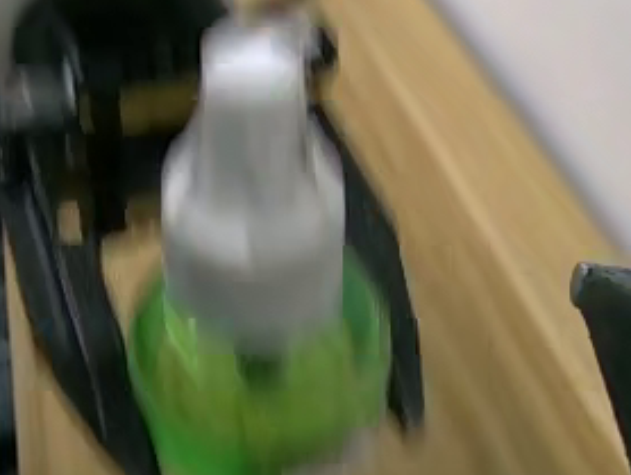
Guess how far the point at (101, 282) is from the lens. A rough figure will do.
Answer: That's 16 cm.
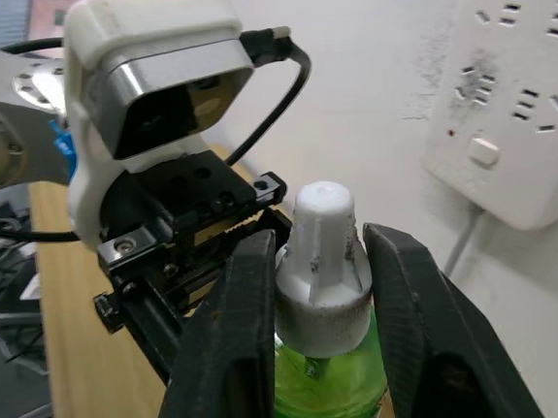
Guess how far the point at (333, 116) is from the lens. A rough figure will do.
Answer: That's 36 cm.
